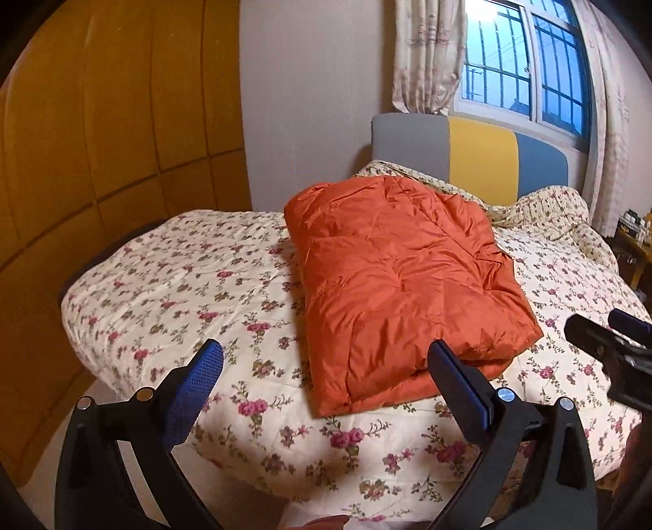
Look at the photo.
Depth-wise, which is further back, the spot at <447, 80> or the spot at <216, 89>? The spot at <216, 89> is deeper.
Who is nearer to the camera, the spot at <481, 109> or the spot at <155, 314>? The spot at <155, 314>.
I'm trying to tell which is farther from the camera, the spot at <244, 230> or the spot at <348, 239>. The spot at <244, 230>.
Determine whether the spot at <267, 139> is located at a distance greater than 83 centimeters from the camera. Yes
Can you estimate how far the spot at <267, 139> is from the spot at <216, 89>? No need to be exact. About 53 centimeters.
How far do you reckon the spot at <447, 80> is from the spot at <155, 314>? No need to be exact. Close to 150 centimeters.
